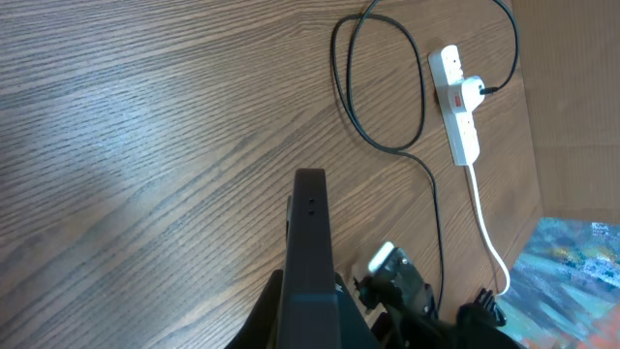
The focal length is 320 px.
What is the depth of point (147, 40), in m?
0.260
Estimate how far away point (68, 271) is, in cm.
22.9
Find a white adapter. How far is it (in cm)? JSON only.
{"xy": [459, 96], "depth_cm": 49.6}
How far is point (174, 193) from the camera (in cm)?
27.5
